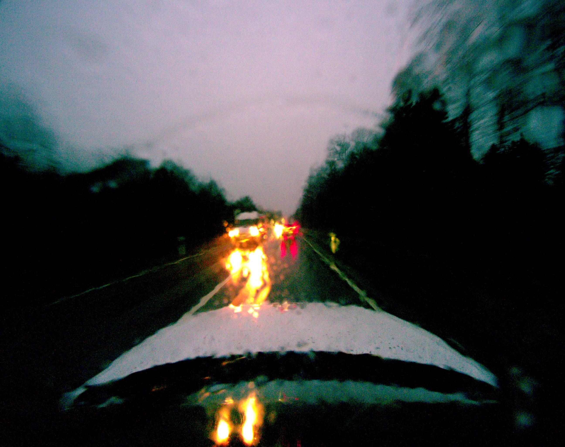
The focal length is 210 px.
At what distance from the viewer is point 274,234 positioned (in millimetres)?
21487

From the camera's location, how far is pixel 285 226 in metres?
21.4

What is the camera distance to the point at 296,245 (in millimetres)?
21389

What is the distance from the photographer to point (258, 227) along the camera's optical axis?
57.6ft

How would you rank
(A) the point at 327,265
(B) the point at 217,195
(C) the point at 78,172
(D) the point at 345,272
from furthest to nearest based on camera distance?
(B) the point at 217,195 > (C) the point at 78,172 > (A) the point at 327,265 > (D) the point at 345,272

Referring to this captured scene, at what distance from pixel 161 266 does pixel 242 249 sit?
331 inches

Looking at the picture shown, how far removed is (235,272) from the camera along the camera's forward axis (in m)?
6.81

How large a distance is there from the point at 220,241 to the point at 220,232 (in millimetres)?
13617

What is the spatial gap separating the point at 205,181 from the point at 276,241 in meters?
12.3

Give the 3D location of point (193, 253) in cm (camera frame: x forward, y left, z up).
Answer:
(1243, 545, -182)

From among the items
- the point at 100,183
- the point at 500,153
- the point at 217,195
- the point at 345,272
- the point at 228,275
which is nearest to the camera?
the point at 228,275

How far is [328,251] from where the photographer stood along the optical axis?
11627 mm

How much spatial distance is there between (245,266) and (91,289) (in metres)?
4.34

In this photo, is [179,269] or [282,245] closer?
[179,269]

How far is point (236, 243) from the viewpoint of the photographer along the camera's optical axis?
16897mm

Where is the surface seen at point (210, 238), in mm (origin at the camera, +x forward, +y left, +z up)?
(31091, 11208, -2285)

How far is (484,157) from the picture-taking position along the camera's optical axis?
475 inches

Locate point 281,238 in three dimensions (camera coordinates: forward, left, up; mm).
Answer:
(21370, 543, -1610)

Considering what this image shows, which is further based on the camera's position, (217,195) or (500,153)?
(217,195)

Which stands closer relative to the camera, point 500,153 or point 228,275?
point 228,275

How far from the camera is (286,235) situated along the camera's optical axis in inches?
846

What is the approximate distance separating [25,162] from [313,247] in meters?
14.6

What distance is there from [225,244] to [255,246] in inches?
97.8
